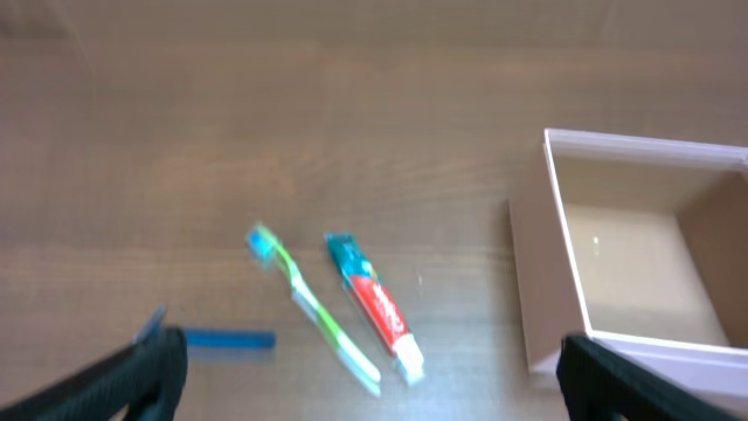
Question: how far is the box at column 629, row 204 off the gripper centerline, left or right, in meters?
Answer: 0.271 m to the right to line up with the box at column 629, row 204.

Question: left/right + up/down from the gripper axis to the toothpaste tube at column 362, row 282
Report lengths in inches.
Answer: In the gripper's own frame, pointing the fingers straight at the toothpaste tube at column 362, row 282 calls for a shift of 0.4 in to the left and 5.3 in down.

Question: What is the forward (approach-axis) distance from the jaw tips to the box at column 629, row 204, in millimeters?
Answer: Around 294 mm to go.

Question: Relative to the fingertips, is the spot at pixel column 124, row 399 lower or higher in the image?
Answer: The spot at pixel column 124, row 399 is lower in the image.

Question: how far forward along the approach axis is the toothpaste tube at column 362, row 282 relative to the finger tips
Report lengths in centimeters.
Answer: 20.9 cm more.

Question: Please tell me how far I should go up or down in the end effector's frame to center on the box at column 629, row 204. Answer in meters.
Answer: The up/down move of the end effector in its own frame that lines it up with the box at column 629, row 204 is 0.097 m down.

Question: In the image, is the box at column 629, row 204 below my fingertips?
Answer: No.

